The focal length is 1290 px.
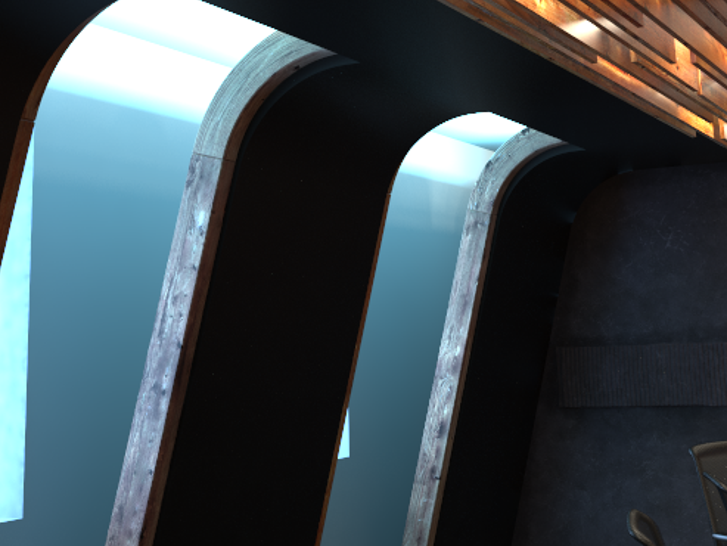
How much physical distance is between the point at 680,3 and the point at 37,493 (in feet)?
13.0

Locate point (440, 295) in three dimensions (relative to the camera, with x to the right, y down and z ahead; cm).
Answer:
(64, 18, 1095)

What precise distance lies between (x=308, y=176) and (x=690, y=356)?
4.39m

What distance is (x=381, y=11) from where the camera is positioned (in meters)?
4.84

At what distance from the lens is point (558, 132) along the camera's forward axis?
25.9 feet

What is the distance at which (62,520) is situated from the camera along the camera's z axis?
6.71 metres

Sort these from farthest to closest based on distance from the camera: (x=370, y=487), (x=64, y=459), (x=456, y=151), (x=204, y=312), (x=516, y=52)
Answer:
1. (x=456, y=151)
2. (x=370, y=487)
3. (x=64, y=459)
4. (x=204, y=312)
5. (x=516, y=52)

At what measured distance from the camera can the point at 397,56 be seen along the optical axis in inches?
222

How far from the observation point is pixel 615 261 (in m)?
10.1

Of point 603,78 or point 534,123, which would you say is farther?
point 534,123

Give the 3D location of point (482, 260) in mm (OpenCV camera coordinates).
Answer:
(812, -91, 8901)

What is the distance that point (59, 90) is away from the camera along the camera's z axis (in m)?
6.73

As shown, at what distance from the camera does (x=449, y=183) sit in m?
11.3

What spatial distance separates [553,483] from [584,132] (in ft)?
11.3

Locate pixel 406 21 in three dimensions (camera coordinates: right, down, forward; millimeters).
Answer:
(169, -982, 5015)

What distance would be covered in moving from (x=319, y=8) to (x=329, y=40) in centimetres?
53

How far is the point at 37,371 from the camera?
258 inches

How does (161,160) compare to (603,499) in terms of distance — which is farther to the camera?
(603,499)

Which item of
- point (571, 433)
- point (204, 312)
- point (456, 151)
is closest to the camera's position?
point (204, 312)

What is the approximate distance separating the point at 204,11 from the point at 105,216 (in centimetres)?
123

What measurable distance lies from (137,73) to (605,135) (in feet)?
9.56

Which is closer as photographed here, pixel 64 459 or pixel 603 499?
pixel 64 459

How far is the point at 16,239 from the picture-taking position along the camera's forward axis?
6.56 m
